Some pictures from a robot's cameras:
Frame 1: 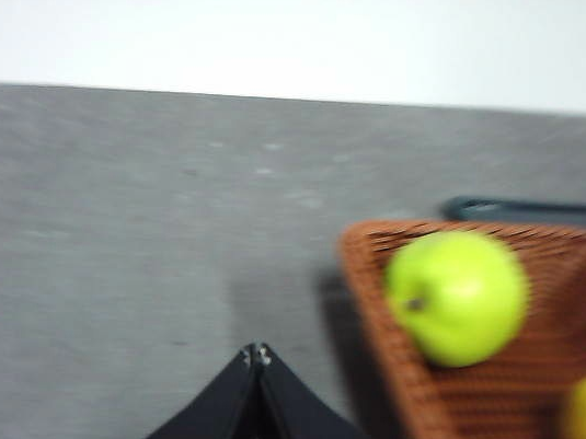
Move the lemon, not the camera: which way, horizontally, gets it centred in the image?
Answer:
left
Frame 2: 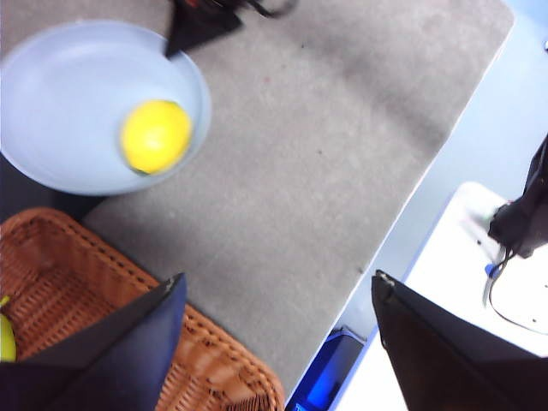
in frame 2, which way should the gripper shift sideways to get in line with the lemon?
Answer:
left
